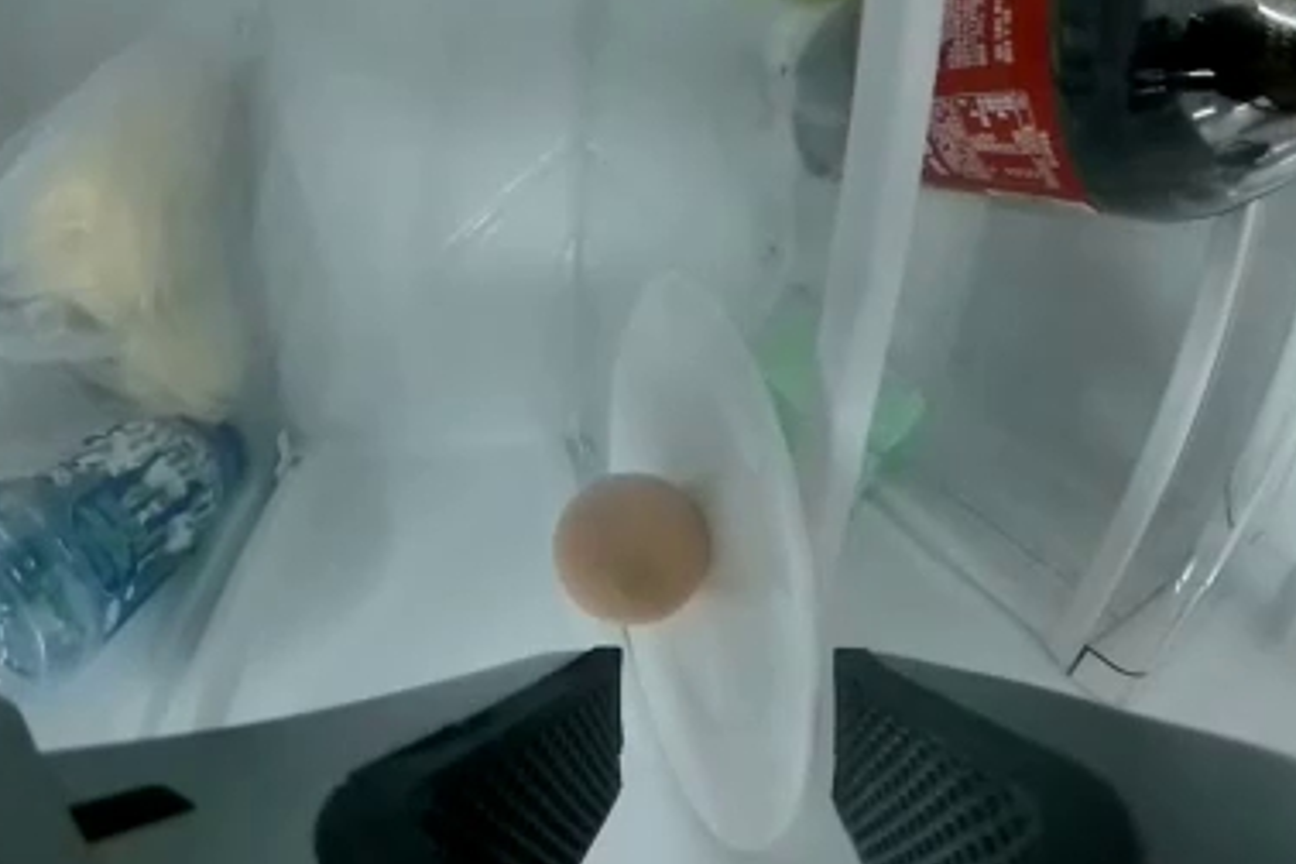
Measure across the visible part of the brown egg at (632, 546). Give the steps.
True size ≈ 3.9 cm
Endpoints: (632, 474), (632, 625)
Size in the image = 625 - 474 = 151 px
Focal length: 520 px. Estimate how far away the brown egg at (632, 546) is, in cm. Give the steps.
Distance = focal length * true size / size in the image = 520 * 3.9 / 151 = 13.4 cm
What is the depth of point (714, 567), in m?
0.126
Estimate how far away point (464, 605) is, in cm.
21.1
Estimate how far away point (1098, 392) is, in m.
0.315
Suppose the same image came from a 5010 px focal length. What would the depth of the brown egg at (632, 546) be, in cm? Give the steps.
Distance = focal length * true size / size in the image = 5010 * 3.9 / 151 = 129.4 cm
